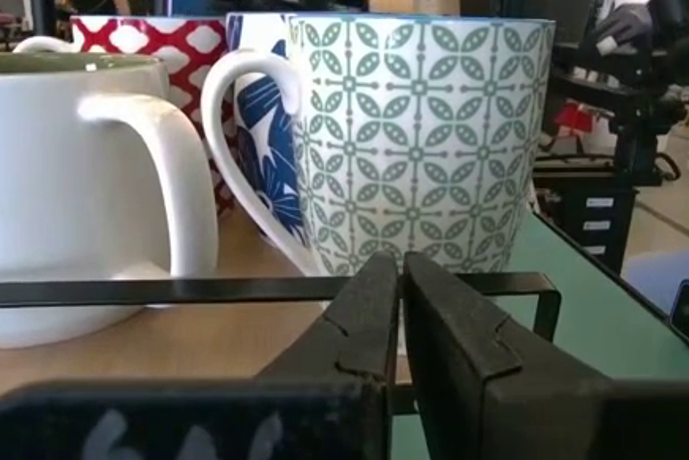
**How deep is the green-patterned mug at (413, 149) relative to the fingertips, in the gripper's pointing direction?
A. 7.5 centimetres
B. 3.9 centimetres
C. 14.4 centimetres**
B. 3.9 centimetres

